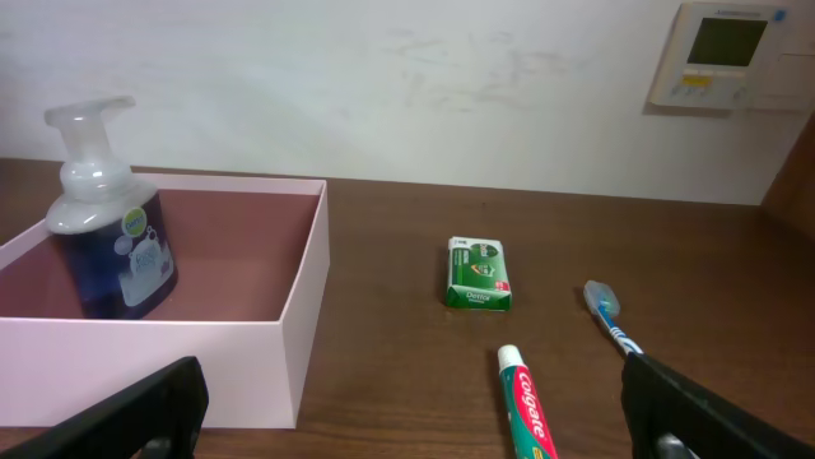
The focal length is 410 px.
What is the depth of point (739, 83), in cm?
55.9
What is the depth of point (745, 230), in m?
0.559
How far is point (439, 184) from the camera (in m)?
0.632
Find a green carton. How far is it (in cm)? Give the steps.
Pixel: (479, 291)
Opposite edges: (448, 272), (505, 275)
Size in the image = √((505 − 448)² + (275 − 272)²) = 57 px
Physical size ≈ 5.3 cm
Distance from the camera = focal length × physical size ÷ size in the image = 410 × 5.3 ÷ 57 = 38.1 cm
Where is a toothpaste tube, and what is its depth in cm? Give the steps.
Pixel: (527, 421)
Opposite edges: (507, 409), (538, 399)
Size in the image = √((538 − 507)² + (409 − 399)²) = 33 px
Physical size ≈ 2.1 cm
Distance from the camera = focal length × physical size ÷ size in the image = 410 × 2.1 ÷ 33 = 26.1 cm
